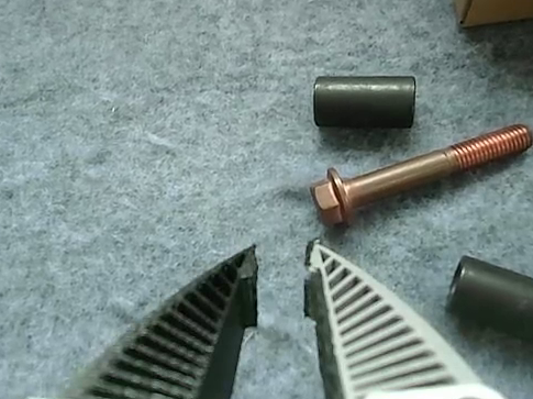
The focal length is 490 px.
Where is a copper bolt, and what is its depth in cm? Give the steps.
Location: (336, 195)
Opposite edges: (316, 204), (512, 125)
Apparent size = √((512 - 316)² + (204 - 125)²) = 211 px
Physical size ≈ 7.1 cm
Distance from the camera = focal length × physical size / apparent size = 490 × 7.1 / 211 = 16.5 cm
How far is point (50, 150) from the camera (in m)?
0.200
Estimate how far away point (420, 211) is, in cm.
16.7
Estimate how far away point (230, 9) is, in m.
0.210
